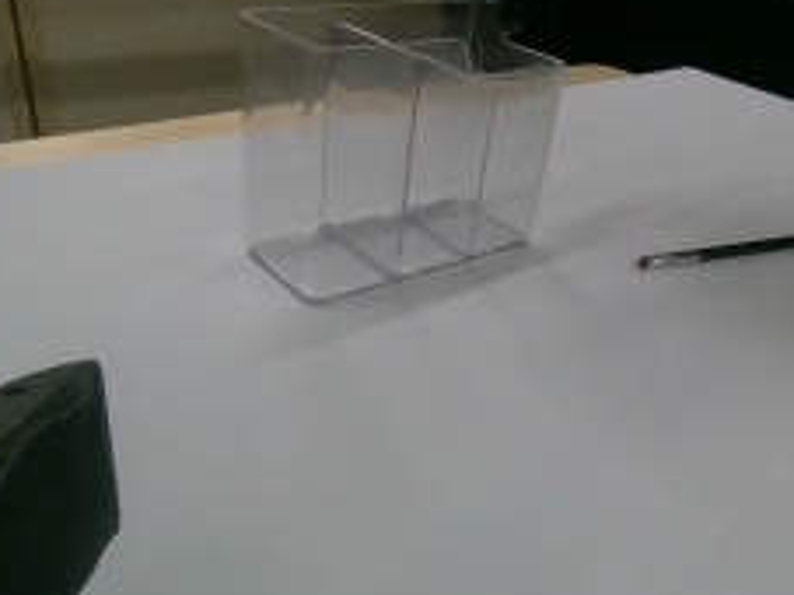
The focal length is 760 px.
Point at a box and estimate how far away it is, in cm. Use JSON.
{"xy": [400, 138], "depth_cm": 28.6}
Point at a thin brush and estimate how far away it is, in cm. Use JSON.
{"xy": [750, 246], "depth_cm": 37.7}
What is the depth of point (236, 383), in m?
0.26
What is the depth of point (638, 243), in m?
0.38
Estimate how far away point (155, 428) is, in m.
0.24
